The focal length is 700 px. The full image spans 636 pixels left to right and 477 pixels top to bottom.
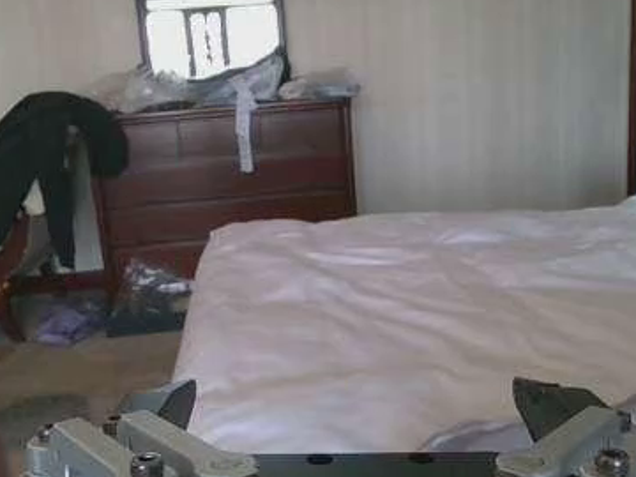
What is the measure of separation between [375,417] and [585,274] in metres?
0.622

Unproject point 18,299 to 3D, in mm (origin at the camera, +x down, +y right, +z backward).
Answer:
(298, -1465, -3405)

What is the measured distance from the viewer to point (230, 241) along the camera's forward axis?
1.539 m

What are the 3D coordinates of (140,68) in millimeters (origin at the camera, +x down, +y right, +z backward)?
(-775, -805, -3157)

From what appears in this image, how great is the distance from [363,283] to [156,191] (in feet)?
6.792

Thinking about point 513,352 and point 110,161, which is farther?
point 110,161

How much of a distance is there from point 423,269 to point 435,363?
16.99 inches

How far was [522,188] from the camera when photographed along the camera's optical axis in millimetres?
3787

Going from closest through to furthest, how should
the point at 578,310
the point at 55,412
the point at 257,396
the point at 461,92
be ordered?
the point at 257,396 → the point at 578,310 → the point at 55,412 → the point at 461,92

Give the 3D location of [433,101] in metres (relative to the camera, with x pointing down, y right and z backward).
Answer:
(-0.717, 0.606, -3.638)

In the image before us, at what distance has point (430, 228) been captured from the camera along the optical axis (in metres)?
1.564

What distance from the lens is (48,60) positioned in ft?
11.109

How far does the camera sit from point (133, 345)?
2765 mm

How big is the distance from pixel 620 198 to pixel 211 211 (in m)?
2.280

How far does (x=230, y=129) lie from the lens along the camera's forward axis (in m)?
3.070

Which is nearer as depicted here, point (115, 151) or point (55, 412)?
point (55, 412)

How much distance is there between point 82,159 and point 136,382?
1.162m

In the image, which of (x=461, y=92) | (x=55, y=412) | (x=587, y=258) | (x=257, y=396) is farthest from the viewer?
(x=461, y=92)

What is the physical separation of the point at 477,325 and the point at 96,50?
2.973 m

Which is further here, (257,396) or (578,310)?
(578,310)

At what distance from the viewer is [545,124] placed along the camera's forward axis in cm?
372.5

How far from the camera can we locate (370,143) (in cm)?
364.8

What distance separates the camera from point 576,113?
12.233ft
